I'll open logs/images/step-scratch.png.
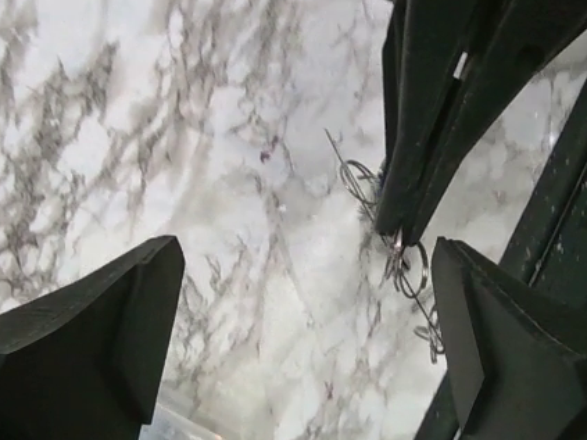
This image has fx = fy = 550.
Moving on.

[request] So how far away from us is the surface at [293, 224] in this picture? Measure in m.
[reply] 0.454
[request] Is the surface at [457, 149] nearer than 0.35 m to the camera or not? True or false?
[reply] true
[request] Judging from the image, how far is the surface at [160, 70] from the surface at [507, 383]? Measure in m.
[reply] 0.442
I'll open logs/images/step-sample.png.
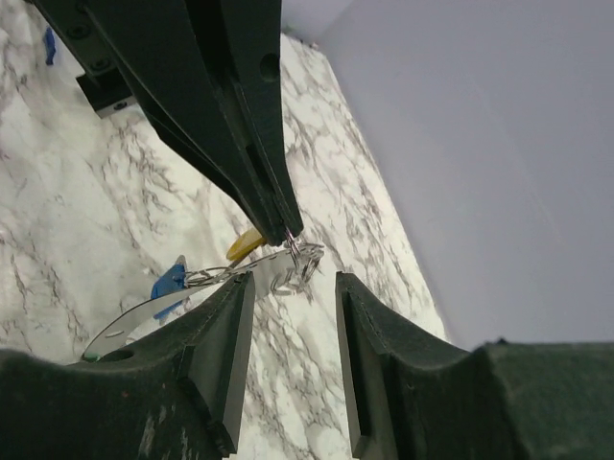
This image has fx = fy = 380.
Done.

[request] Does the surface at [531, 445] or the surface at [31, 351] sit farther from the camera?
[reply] surface at [31, 351]
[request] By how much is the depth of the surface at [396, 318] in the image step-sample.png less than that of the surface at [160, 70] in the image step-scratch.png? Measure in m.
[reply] 0.380
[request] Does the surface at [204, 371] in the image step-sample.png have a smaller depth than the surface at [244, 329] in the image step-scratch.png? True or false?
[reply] true
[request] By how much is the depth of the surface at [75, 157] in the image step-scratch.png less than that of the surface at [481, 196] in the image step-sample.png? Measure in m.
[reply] 0.175
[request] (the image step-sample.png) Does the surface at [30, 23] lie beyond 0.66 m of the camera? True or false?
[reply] false
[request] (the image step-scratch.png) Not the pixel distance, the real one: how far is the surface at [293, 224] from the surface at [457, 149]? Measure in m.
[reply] 0.290
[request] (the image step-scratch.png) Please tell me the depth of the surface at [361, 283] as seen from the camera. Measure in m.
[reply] 0.444
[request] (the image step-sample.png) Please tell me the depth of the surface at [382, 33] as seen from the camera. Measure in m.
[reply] 0.783
